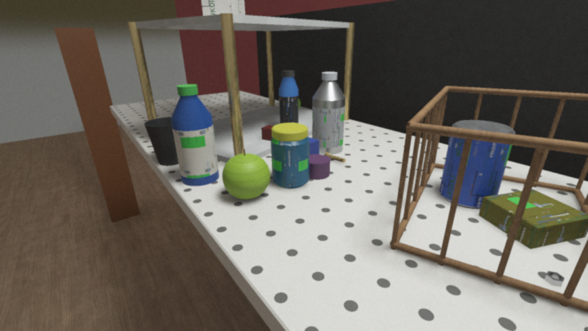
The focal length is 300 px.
Operator: Estimate the distance from the camera to the cup near (163, 140). Give it in m. Number only.
Robot: 0.550
Operator: Estimate the distance from the camera to the bottle near (194, 138). Give it in m. Number only.
Robot: 0.463
Operator: Estimate the distance from the camera to the jar near (290, 155). Give it in m. Number only.
Robot: 0.452
Operator: Estimate the distance from the camera to the surface at (519, 131). Give it in m. Number only.
Robot: 0.645
Operator: Estimate the distance from the camera to the surface at (458, 146). Give it in m. Number only.
Robot: 0.401
Operator: Estimate the distance from the camera to the surface at (469, 123). Give it in m. Number only.
Robot: 0.417
